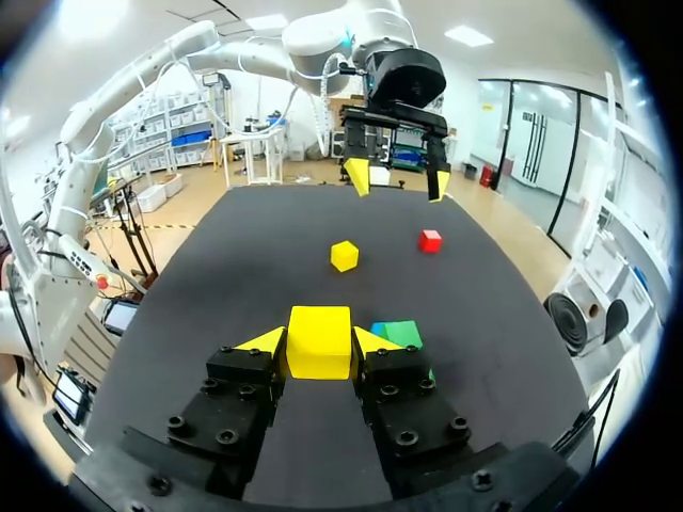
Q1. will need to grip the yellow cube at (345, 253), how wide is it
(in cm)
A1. About 4.3 centimetres

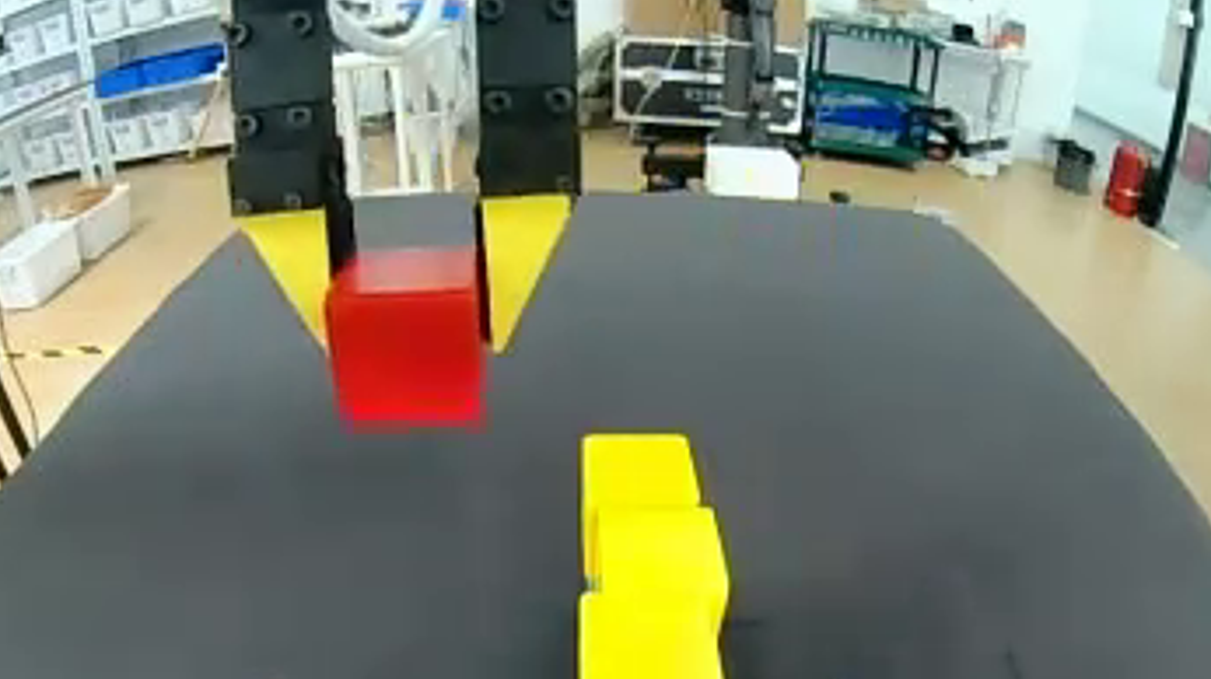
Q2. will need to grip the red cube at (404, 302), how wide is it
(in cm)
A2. About 3.2 centimetres

